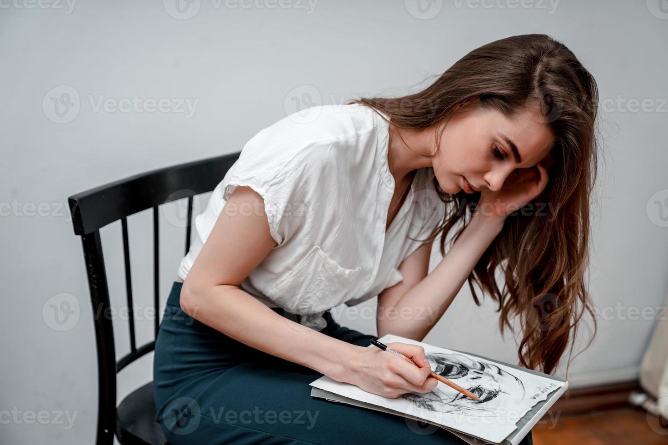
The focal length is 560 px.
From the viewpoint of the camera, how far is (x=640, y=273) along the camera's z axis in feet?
6.32

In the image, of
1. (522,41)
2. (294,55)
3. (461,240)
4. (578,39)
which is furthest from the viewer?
(578,39)

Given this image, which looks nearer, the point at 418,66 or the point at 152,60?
the point at 152,60

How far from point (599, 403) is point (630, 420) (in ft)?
0.34

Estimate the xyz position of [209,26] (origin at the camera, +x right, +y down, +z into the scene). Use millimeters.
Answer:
(-281, -442, 1267)

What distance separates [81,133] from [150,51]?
23 centimetres

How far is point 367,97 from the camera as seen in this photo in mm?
1492

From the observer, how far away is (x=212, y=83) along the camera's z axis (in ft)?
4.27

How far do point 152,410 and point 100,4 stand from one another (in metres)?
0.82

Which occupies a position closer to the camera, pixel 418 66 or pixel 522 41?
pixel 522 41

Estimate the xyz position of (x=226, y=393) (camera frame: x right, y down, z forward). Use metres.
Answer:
(-0.16, 0.26, 0.86)

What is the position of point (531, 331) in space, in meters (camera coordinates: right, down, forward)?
(0.39, 0.22, 1.12)

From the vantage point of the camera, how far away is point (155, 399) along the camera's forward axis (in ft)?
3.20

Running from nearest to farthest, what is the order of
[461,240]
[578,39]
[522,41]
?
[522,41] < [461,240] < [578,39]

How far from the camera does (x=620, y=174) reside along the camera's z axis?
5.84 ft

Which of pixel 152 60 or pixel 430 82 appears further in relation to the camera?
pixel 430 82

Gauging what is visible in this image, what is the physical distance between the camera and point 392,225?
112 centimetres

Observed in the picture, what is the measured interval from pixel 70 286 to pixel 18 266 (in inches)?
4.6

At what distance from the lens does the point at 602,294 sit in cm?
190

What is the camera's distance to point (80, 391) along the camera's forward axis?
4.51 ft

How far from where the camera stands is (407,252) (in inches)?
46.0

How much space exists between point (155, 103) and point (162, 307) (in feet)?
1.70

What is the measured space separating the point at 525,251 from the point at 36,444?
1.24 m
